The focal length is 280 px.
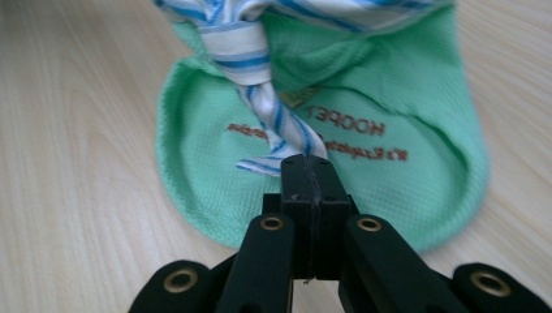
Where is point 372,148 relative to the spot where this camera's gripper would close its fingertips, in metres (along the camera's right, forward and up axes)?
(0.043, 0.039, 0.011)

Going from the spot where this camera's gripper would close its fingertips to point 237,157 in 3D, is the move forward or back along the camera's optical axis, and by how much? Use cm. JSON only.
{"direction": "forward", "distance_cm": 4.0}

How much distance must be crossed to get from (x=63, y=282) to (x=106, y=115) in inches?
3.84

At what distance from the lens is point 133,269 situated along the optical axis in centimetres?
13.3

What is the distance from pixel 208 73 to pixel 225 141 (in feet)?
0.162

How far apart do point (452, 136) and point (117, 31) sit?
24.2 cm

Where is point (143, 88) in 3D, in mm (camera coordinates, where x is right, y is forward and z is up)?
(-87, 187, 45)

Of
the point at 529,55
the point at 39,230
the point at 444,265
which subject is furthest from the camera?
the point at 529,55

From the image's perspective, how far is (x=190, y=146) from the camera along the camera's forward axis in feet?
0.521

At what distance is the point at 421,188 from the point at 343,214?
88mm

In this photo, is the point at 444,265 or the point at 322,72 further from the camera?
the point at 322,72

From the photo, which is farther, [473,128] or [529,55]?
[529,55]

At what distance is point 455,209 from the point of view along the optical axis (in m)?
0.134

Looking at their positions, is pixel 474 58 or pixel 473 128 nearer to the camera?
pixel 473 128

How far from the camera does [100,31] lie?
0.219m

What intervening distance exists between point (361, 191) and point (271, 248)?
9.3cm

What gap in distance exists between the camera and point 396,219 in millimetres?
134

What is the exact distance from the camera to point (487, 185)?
0.138 m

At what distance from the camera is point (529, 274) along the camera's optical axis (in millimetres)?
119

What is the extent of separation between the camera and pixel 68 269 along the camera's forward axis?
5.35 inches

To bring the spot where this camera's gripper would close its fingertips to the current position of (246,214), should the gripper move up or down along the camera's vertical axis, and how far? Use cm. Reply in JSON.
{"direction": "down", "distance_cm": 1.9}

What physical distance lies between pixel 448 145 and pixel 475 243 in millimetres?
50

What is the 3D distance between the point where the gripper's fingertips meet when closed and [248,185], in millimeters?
33

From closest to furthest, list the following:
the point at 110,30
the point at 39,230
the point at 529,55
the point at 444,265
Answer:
1. the point at 444,265
2. the point at 39,230
3. the point at 529,55
4. the point at 110,30

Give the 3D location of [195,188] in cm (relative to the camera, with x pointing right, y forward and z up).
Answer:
(-4.1, 14.7, -1.7)

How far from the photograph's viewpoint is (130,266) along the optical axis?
0.439 feet

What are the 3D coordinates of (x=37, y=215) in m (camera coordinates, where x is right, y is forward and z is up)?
(-0.128, 0.150, -0.032)
